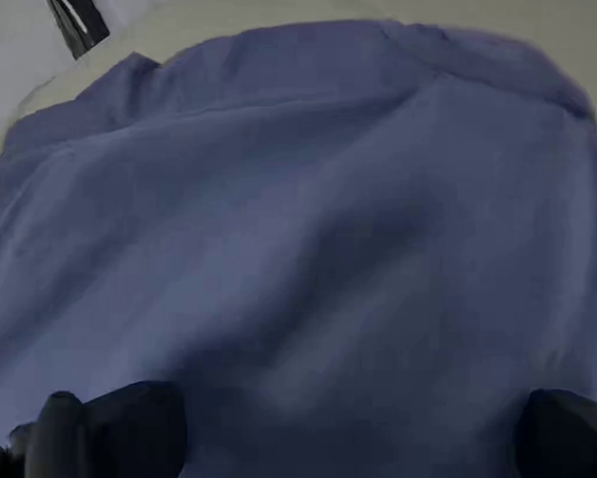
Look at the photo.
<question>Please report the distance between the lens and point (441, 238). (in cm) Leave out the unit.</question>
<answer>14.1</answer>
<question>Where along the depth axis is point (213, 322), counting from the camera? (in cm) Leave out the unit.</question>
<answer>13.3</answer>
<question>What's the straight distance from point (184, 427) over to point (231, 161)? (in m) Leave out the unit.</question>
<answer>0.132</answer>
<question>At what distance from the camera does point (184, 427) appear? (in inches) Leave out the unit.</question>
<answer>4.7</answer>
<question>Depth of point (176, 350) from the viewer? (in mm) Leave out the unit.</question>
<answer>131</answer>
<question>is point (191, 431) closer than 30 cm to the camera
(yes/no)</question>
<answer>yes</answer>
